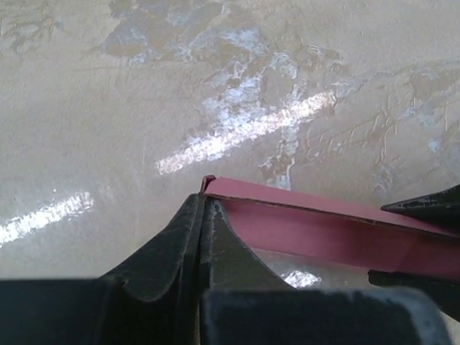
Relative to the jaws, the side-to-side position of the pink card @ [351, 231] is 2.3 inches right.
